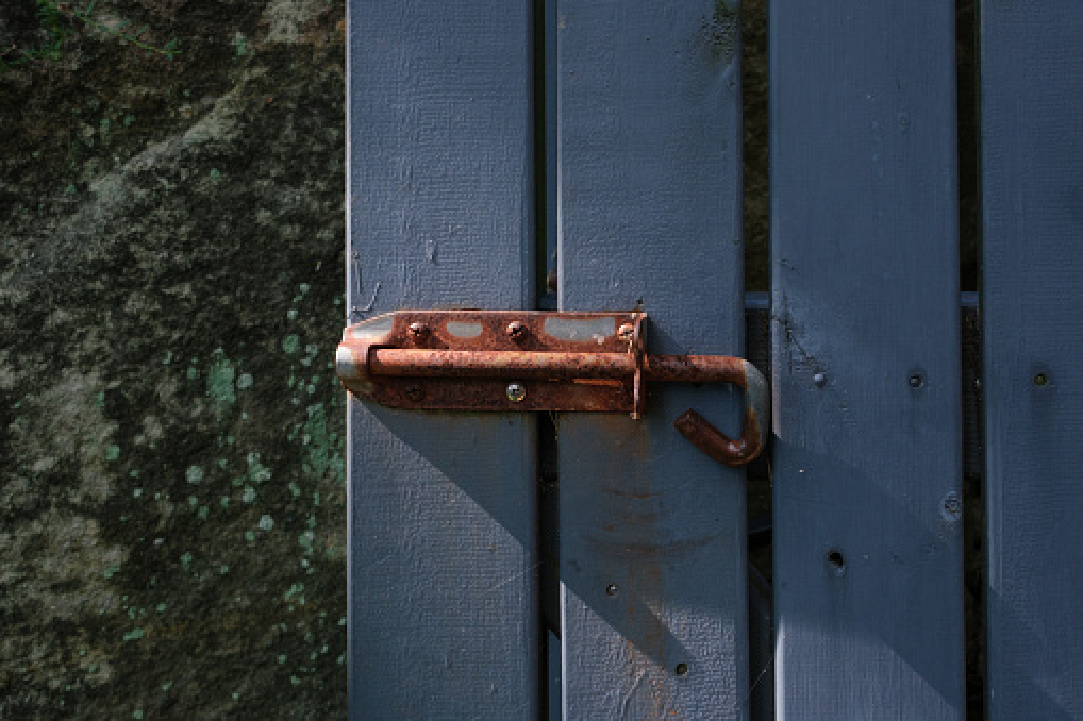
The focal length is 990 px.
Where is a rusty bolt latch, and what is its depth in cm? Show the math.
Pixel: (537, 366)
Endpoints: (341, 345), (767, 396)
Size in the image = √((767 − 341)² + (396 − 345)²) = 429 px
Physical size ≈ 20.4 cm
Distance from the camera = focal length × physical size ÷ size in the image = 990 × 20.4 ÷ 429 = 47.1 cm
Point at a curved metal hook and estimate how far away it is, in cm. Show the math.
Pixel: (750, 426)
Endpoints: (705, 451), (767, 381)
Size in the image = √((767 − 705)² + (451 − 381)²) = 94 px
Physical size ≈ 4.4 cm
Distance from the camera = focal length × physical size ÷ size in the image = 990 × 4.4 ÷ 94 = 46.3 cm
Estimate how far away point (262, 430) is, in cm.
61.4
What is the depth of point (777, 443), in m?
0.474
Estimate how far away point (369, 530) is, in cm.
49.1
